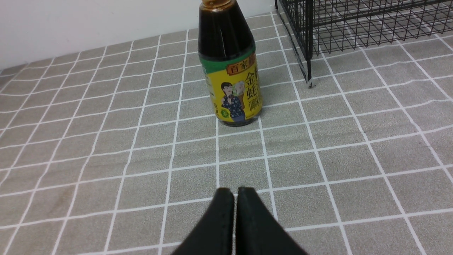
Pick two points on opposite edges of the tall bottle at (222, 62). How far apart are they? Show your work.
Actual size ≈ 5.2 cm
Endpoints: (202, 65), (256, 58)
Size in pixels = √((256 − 202)² + (65 − 58)²) = 54 px
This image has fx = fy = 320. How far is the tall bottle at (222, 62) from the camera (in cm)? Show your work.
Depth = focal length × actual size ÷ size in pixels = 320 × 5.2 ÷ 54 = 30.8 cm
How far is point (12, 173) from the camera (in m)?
0.354
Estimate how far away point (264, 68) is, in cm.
42.8
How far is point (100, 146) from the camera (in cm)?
36.4
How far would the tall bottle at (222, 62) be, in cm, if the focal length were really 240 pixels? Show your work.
Depth = focal length × actual size ÷ size in pixels = 240 × 5.2 ÷ 54 = 23.1 cm
